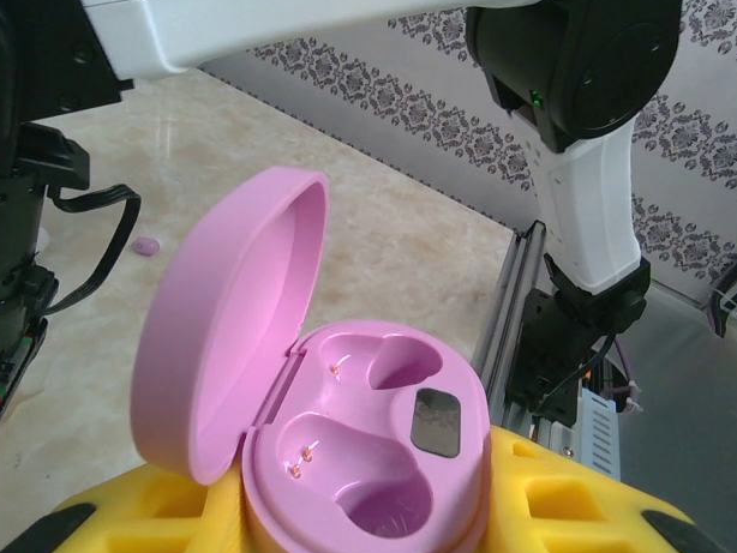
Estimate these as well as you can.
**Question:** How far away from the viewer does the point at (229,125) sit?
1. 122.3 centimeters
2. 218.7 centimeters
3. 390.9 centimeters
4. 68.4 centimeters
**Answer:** 4

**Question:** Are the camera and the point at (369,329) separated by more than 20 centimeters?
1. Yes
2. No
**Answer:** 2

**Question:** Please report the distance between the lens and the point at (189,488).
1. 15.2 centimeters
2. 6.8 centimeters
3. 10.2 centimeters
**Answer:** 2

